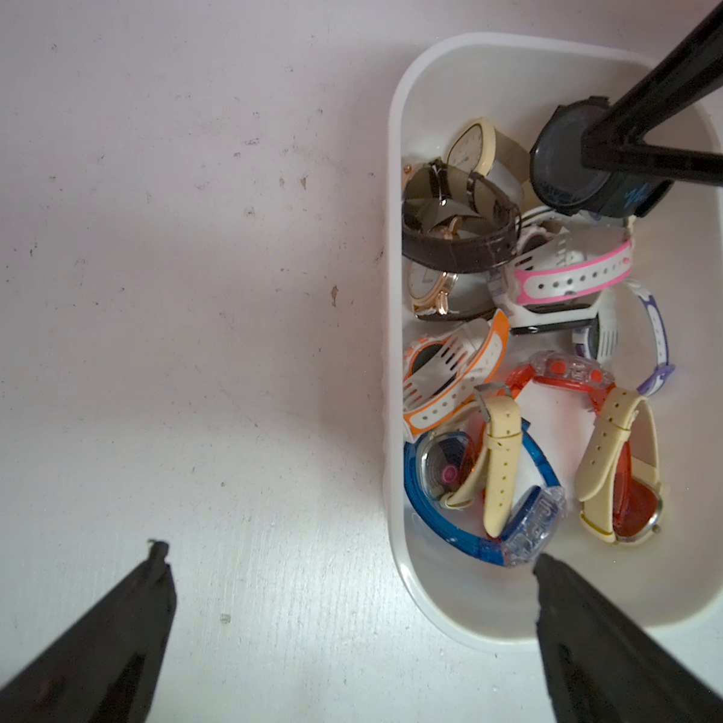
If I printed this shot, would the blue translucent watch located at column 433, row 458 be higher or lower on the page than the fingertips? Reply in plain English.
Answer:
In the shot, the blue translucent watch located at column 433, row 458 appears higher than the fingertips.
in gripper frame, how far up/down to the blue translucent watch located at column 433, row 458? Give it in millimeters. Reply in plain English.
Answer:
The TCP, moving up or down in the gripper's own frame to center on the blue translucent watch located at column 433, row 458, needs to go 52mm down.
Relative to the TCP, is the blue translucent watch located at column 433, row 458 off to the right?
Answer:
Yes.
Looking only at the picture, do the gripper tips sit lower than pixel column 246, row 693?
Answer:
No.
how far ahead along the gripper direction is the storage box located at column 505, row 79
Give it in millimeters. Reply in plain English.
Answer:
Depth-wise, along the approach, the storage box located at column 505, row 79 lies in front of the fingers by 175mm.
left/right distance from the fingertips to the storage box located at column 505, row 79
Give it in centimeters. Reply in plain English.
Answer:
Lining my fingers up with the storage box located at column 505, row 79 takes a sideways move of 7.8cm right.
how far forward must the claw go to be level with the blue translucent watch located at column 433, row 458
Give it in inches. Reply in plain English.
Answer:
Along where the gripper points, the separation between its tips and the blue translucent watch located at column 433, row 458 is 4.1in.
